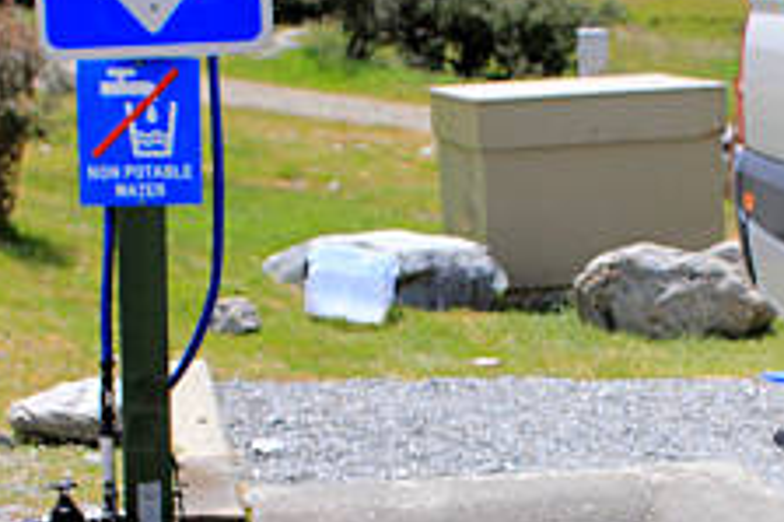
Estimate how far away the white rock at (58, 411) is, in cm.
741.4
